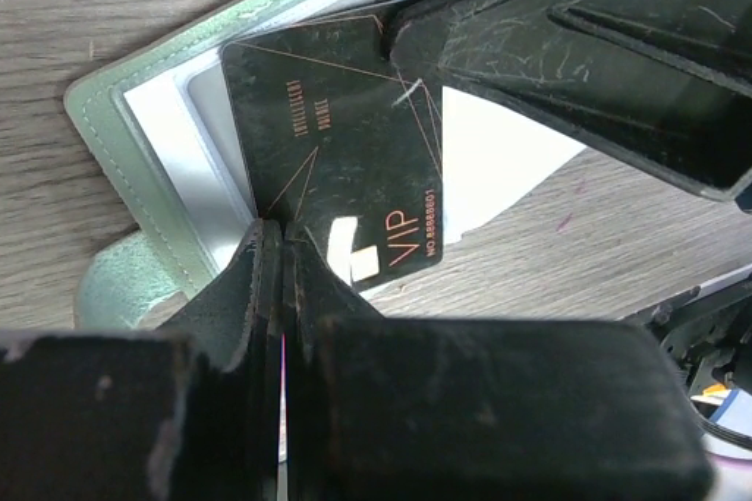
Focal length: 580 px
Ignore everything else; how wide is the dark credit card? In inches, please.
Roughly 2.1 inches
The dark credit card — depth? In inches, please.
Roughly 5.7 inches
